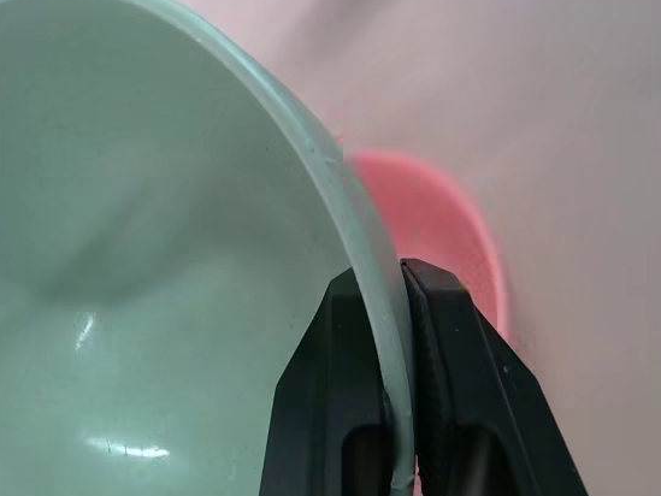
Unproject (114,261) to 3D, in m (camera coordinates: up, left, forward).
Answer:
(-0.004, 0.063, 0.141)

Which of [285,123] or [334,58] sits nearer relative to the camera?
[285,123]

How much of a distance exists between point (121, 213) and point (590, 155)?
175 millimetres

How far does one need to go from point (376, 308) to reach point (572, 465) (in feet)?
0.10

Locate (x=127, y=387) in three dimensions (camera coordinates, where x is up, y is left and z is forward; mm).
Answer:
(-40, 59, 140)

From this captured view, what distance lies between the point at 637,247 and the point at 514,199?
0.05 metres

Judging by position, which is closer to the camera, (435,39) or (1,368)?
(1,368)

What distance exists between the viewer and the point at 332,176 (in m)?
0.06

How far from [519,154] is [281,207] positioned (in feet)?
0.46

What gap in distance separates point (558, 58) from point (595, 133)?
1.70 inches

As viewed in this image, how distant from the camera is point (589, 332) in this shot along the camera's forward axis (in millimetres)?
170

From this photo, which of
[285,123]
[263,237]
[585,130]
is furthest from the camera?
[585,130]

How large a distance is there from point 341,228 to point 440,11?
0.24 m

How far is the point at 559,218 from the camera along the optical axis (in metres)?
0.19

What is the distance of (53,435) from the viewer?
14.6cm

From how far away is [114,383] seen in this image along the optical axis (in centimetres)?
14.2

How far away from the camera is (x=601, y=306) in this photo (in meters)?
0.17

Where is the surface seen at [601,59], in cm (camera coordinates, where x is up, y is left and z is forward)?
(8.1, -11.6, 19.7)

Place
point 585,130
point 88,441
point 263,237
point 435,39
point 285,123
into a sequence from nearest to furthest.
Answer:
point 285,123 → point 263,237 → point 88,441 → point 585,130 → point 435,39

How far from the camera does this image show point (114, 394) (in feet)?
0.47

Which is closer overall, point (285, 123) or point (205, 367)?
point (285, 123)

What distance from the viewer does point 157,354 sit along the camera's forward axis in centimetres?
13.7

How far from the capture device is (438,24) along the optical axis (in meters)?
0.26
